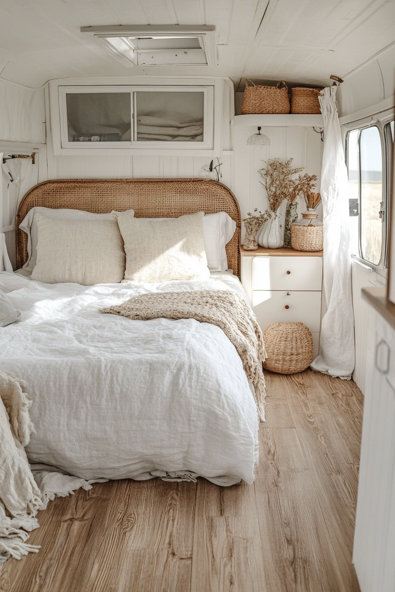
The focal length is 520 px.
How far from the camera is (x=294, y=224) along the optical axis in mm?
3867

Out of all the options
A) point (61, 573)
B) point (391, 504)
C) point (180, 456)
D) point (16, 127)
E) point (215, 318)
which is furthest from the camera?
point (16, 127)

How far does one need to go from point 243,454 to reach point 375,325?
3.20 ft

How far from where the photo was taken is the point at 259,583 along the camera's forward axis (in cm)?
168

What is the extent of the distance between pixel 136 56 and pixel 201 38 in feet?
1.94

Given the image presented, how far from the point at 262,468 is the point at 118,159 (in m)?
2.69

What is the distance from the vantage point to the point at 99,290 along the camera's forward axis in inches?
131

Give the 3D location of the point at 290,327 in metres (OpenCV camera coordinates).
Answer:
(0.65, 0.22, 3.65)

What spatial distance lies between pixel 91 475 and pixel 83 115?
9.12ft

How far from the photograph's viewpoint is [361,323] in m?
3.34

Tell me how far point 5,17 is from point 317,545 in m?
2.53

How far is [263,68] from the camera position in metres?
3.40

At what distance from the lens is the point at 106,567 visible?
5.74 feet

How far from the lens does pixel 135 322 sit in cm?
263

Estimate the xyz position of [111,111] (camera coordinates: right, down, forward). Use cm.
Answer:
(-65, -139, 391)

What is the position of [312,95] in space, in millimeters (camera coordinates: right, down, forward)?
(826, -1438, 3723)

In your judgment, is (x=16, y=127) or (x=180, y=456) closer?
(x=180, y=456)

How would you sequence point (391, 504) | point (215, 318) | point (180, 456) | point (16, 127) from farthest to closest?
point (16, 127) > point (215, 318) > point (180, 456) > point (391, 504)

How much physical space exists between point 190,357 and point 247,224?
1924mm

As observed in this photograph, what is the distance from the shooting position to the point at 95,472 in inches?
86.0

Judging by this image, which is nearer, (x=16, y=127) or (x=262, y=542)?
(x=262, y=542)

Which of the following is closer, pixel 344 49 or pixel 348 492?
pixel 348 492

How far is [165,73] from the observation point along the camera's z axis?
3695 millimetres
